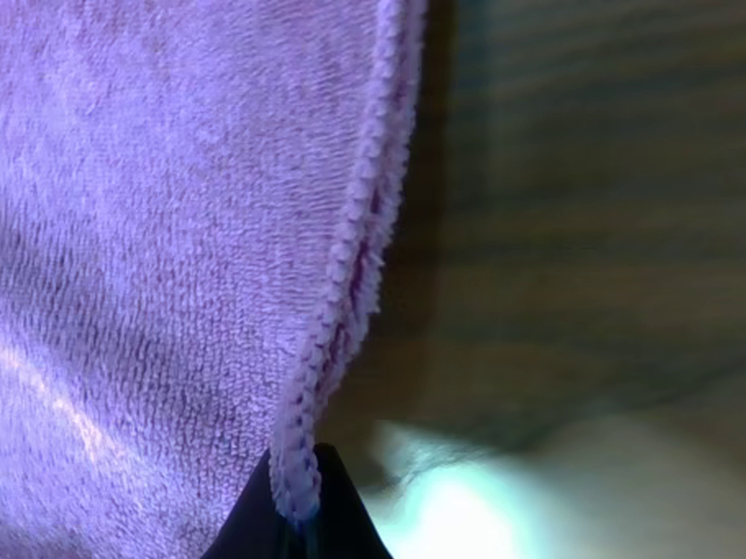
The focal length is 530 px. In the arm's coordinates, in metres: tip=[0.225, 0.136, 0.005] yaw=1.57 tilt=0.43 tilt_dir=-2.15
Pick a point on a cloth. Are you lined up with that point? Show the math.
Cloth: pixel (89, 174)
Spot straight below the gripper: (329, 441)
Error right in the picture ≈ -0.056 m
Error up in the picture ≈ 0.055 m
Picture right, in the arm's axes = (cos(yaw), sin(yaw)) = (cos(1.57), sin(1.57)) = (0.001, 1.000)
Picture up, in the arm's axes = (-sin(yaw), cos(yaw)) = (-1.000, 0.001)
Move = error right · picture right + error up · picture up = -0.056 · (0.001, 1.000) + 0.055 · (-1.000, 0.001) = (-0.055, -0.056) m
New position = tip + move = (0.225, 0.136) + (-0.055, -0.056) = (0.170, 0.080) m
Distance to move = √((-0.055)² + (-0.056)²) = 0.078 m
Lined up (within 0.02 m)? 0.078 ≥ 0.02, so no
